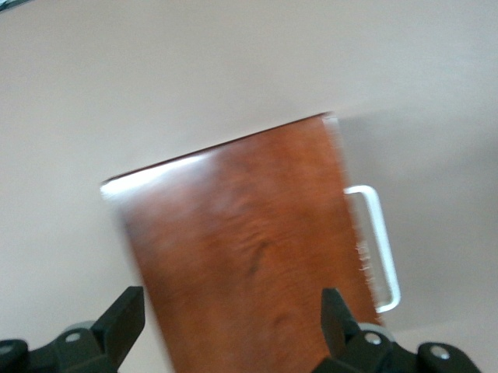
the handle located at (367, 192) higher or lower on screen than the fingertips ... higher
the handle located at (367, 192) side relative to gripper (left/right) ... right
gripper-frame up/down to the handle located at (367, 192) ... up 1.1 in
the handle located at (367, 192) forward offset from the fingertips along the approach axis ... 14.0 in
